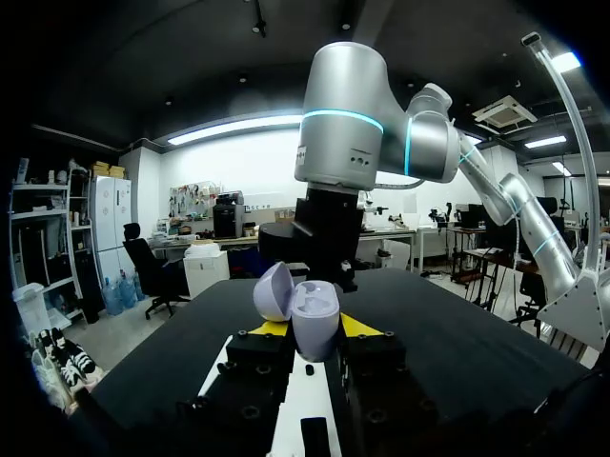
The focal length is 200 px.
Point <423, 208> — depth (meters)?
around 3.10 m
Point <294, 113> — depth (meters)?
around 2.46 m
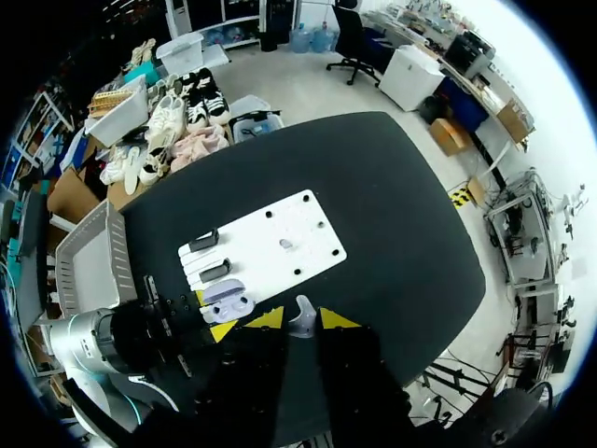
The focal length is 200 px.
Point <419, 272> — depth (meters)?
around 0.39 m
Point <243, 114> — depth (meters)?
around 1.23 m
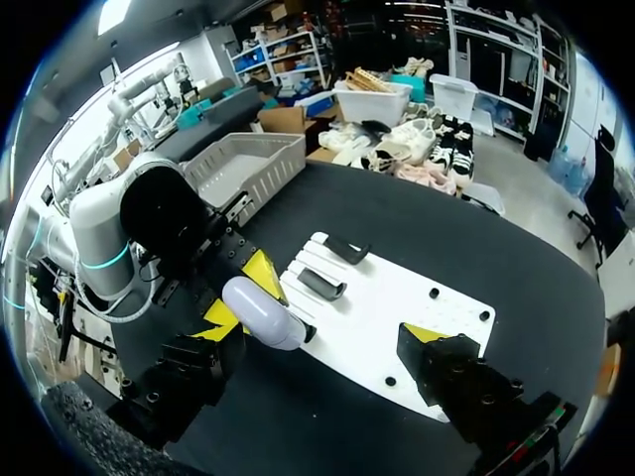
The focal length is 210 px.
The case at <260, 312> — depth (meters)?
around 0.10 m
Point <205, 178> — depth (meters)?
around 0.57 m
